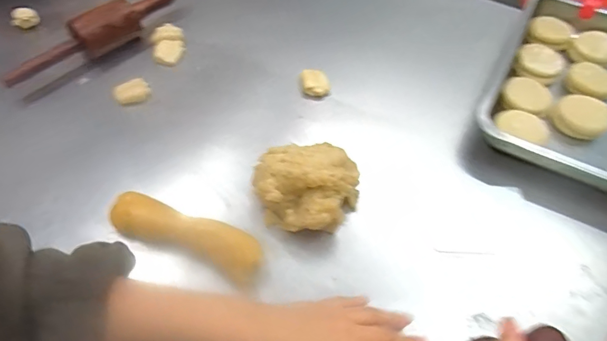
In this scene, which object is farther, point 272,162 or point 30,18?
point 30,18

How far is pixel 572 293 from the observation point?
1.400 ft

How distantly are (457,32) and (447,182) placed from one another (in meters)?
0.258

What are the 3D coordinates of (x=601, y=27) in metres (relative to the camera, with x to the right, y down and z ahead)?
(0.472, -0.226, 0.667)

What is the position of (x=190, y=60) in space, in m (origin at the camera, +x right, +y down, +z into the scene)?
(-0.169, -0.164, 0.631)

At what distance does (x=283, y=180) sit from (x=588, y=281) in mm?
333

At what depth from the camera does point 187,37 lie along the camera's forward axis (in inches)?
25.90

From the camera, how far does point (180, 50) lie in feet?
2.083

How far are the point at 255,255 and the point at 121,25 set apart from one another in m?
0.417

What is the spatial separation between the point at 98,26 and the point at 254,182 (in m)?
0.356

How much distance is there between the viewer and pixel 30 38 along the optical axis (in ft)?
2.194

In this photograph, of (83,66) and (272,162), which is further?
(83,66)

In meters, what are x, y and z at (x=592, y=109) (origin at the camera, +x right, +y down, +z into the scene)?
(0.370, -0.079, 0.538)

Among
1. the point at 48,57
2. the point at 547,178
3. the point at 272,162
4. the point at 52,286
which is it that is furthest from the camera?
the point at 48,57

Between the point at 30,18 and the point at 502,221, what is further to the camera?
the point at 30,18

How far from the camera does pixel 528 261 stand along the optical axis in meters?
0.450

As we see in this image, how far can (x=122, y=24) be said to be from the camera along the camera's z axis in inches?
24.43

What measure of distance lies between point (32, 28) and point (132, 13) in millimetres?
179

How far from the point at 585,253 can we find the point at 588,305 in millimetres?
62

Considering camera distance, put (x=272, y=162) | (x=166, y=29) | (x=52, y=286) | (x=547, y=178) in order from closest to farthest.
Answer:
(x=52, y=286)
(x=272, y=162)
(x=547, y=178)
(x=166, y=29)

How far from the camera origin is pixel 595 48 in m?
0.628

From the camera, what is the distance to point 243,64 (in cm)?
63.2

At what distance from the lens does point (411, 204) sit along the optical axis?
50.0cm
